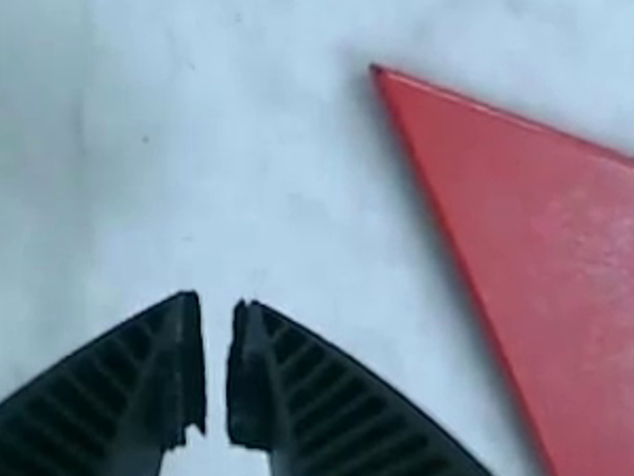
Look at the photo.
Query: how far apart the spot at pixel (512,231) and the red triangle near (586,273)
Report lengths in millimeters.
Result: 13 millimeters
Query: What's the distance from my viewpoint to the red triangle near (586,273), in millimeters?
Result: 149 millimeters
Query: What's the depth to the spot at pixel (512,231), in millimeters?
Result: 146 millimeters
Query: What distance is the spot at pixel (138,434) from the camera at, in millimeters?
Result: 108 millimeters
Query: How far is the spot at pixel (60,240) from me, looking through this camera, in millimeters?
Result: 149 millimeters
Query: distance from camera to the spot at pixel (590,288), in millimeters?
Result: 150 millimeters
Query: the depth at the spot at pixel (408,468), in millimeters?
Result: 99 millimeters
Query: Range to the spot at pixel (195,280), in millimeters?
Result: 153 millimeters
